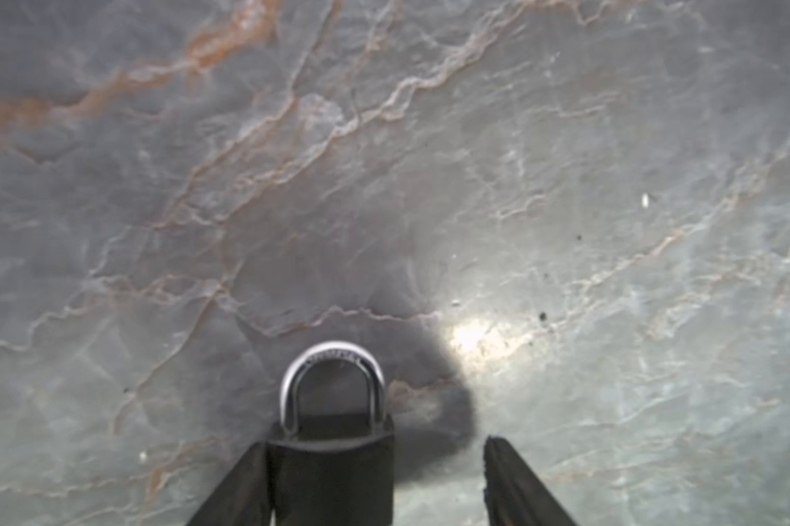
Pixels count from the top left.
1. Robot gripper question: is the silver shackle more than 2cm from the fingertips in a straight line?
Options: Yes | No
Yes
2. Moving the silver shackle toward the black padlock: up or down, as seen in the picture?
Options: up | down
down
